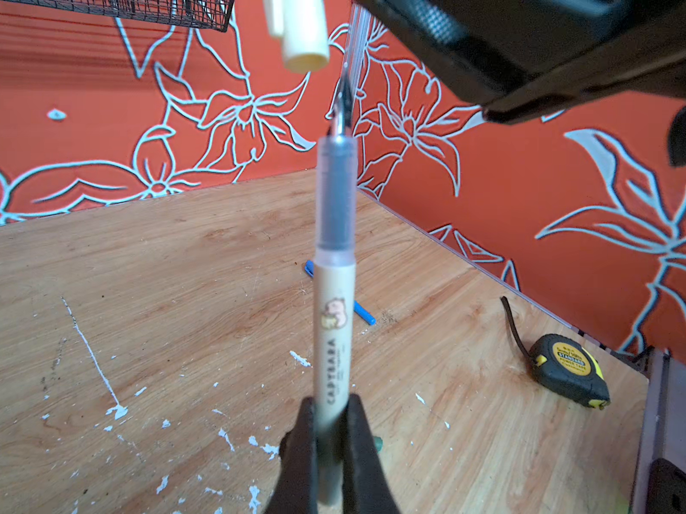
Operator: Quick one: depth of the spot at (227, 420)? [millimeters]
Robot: Approximately 271 mm.
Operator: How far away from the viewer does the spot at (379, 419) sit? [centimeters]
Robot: I'd say 30.4 cm.
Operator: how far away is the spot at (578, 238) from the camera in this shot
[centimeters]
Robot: Approximately 50.6 cm.
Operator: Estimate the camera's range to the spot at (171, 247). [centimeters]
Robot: It's about 43.0 cm away.
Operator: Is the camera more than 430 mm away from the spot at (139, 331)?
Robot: No
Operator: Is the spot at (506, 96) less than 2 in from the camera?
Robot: No
